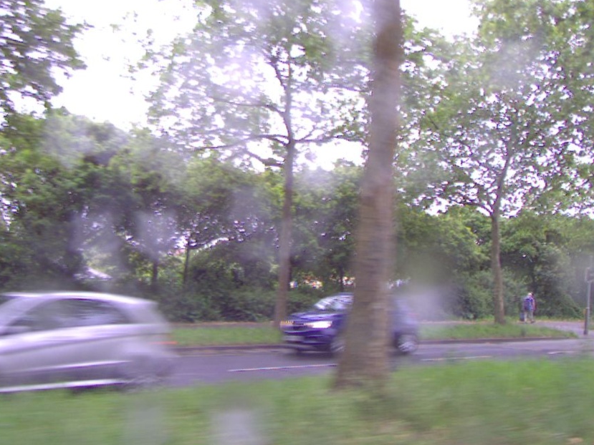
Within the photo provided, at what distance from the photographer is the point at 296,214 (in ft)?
103

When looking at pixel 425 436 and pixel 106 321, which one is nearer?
pixel 425 436

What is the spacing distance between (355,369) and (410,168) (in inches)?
992

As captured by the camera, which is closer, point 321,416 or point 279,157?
point 321,416

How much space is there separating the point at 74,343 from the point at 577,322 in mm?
31824

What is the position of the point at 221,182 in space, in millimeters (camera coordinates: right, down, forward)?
(-2862, -1413, 26583)

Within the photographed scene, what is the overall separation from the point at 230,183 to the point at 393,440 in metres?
23.8

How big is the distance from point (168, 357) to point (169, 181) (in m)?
15.3

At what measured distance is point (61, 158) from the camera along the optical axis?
770 inches

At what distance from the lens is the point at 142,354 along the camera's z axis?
35.6 feet

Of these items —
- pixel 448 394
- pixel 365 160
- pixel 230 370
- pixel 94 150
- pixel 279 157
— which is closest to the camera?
pixel 365 160

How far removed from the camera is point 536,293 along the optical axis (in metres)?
43.7

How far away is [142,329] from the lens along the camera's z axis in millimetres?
10870

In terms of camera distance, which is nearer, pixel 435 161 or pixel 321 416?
pixel 321 416

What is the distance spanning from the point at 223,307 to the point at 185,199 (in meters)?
4.65

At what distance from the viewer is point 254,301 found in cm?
2872

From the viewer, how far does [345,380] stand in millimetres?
6654

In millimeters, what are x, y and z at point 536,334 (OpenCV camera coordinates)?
(9472, 4379, 29346)

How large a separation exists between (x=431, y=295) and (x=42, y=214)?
824 inches

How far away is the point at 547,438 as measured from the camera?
17.5 feet

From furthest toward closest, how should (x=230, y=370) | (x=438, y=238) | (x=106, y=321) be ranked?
(x=438, y=238), (x=230, y=370), (x=106, y=321)

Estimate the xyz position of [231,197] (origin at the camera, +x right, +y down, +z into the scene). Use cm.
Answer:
(-281, -100, 2957)

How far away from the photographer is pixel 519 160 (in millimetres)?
32806
